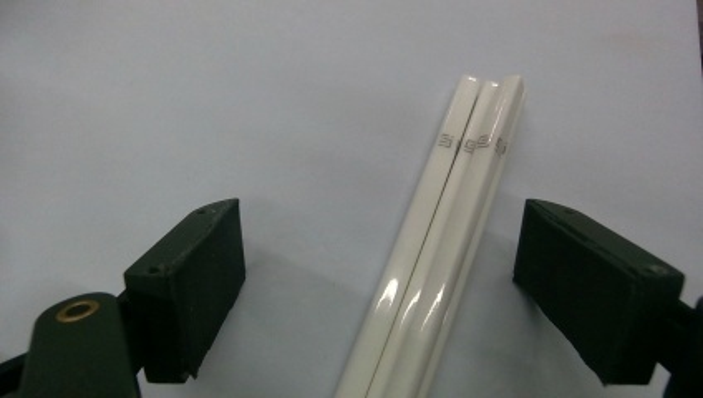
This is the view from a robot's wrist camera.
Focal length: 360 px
* **depth of point <448, 110> (mm):** 124
* **point <488, 35> or point <388, 274> farther away:** point <488, 35>
* **viewer distance to point <700, 101> (mm):** 134
* **point <136, 17>-point <120, 103> closer to camera:** point <120, 103>
